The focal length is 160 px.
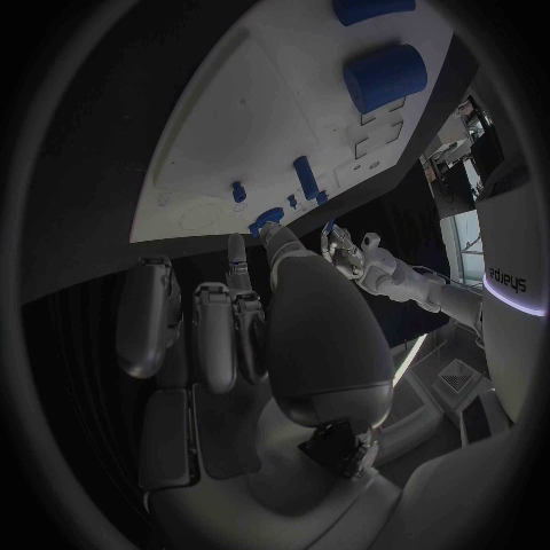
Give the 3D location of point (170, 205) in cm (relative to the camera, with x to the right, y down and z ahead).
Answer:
(-12.7, -7.1, 16.4)

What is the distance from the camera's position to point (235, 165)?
0.137 meters

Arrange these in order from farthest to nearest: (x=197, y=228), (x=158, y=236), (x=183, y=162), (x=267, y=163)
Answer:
1. (x=197, y=228)
2. (x=158, y=236)
3. (x=267, y=163)
4. (x=183, y=162)

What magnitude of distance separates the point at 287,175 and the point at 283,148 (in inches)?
2.35

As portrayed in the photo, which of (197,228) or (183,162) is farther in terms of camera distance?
(197,228)

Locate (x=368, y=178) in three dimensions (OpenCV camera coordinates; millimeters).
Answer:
(260, -208, 335)

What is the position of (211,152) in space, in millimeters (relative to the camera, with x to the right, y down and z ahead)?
(-50, -82, 108)

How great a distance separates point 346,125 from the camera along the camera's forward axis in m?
0.148

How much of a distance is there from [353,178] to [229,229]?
309 millimetres

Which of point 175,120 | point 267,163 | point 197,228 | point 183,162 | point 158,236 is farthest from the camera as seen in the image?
point 197,228

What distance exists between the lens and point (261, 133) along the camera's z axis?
0.112m

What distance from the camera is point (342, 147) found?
0.629ft

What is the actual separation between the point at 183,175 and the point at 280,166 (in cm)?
10.9

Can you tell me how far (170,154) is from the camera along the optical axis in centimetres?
8.7

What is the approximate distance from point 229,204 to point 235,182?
0.080 metres

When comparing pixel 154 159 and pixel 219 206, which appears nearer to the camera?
pixel 154 159

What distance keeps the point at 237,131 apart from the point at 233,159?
0.099 feet

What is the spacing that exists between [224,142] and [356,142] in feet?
0.535

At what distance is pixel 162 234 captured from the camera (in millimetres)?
211

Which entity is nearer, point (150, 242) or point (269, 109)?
point (269, 109)

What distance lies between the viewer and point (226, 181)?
0.154 meters

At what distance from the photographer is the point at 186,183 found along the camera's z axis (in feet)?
0.409

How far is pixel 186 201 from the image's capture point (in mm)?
175
